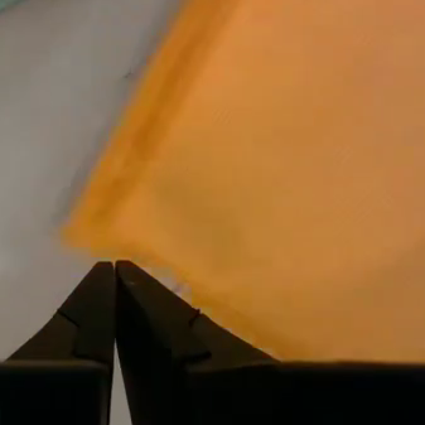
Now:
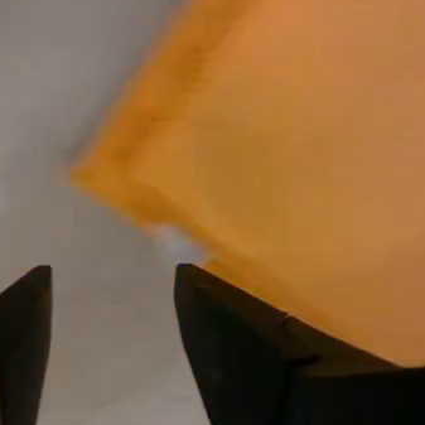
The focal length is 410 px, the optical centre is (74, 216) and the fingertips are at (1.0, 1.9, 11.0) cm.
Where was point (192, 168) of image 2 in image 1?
[160, 218]
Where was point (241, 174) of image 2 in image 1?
[201, 218]
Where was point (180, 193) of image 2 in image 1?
[153, 240]
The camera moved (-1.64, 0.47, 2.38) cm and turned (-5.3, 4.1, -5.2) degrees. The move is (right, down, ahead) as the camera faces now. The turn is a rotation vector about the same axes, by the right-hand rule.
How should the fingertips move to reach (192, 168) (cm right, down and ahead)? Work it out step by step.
Same point in image 1: (160, 218)
Lens distortion: small
With the camera's turn undone = (160, 218) rotated by (5.3, -4.1, 5.2) degrees = (131, 187)
Parallax in x = 131 - 192 = -61 px
Pixels from centre = 131 - 74 = 57 px
Depth = (focal length × move right - pixels from centre × move ahead) / parallax = (410 × (-1.64) - 57 × 2.38) / (-61) = (-672.4 - 135.66) / (-61) = -808.06 / (-61) = 13.2 cm
Right of the camera = (x - centre x) × depth / focal length = (192 - 74) × 13.2 / 410 = 3.8 cm
Down from the camera = (y - centre y) × depth / focal length = (168 - 216) × 13.2 / 410 = -1.5 cm
From the fingertips = (right, down, depth) - fingertips = (3.8, -1.5, 13.2) - (1.0, 1.9, 11.0) = (2.8, -3.4, 2.2) cm
Between the fingers? no
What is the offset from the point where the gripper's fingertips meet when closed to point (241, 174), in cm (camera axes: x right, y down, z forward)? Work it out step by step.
Same point in image 1: (201, 218)
Lens distortion: small
With the camera's turn undone = (201, 218) rotated by (5.3, -4.1, 5.2) degrees = (171, 190)
Parallax in x = 171 - 241 = -70 px
Pixels from centre = 171 - 74 = 97 px
Depth = (focal length × move right - pixels from centre × move ahead) / parallax = (410 × (-1.64) - 97 × 2.38) / (-70) = (-672.4 - 230.86) / (-70) = -903.26 / (-70) = 12.9 cm
Right of the camera = (x - centre x) × depth / focal length = (241 - 74) × 12.9 / 410 = 5.3 cm
Down from the camera = (y - centre y) × depth / focal length = (174 - 216) × 12.9 / 410 = -1.3 cm
From the fingertips = (right, down, depth) - fingertips = (5.3, -1.3, 12.9) - (1.0, 1.9, 11.0) = (4.3, -3.2, 1.9) cm
Between the fingers? no
